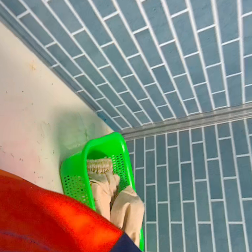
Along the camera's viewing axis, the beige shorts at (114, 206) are 67.3 centimeters out.
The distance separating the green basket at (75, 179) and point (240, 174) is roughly 52.1 centimeters.
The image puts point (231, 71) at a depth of 73.4 centimeters.
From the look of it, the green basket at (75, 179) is 55.7 centimeters from the camera.
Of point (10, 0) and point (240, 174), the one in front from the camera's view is point (10, 0).
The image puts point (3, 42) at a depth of 49.1 centimeters.
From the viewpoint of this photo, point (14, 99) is 49.1 centimeters away.
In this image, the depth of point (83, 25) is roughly 56.3 centimeters.
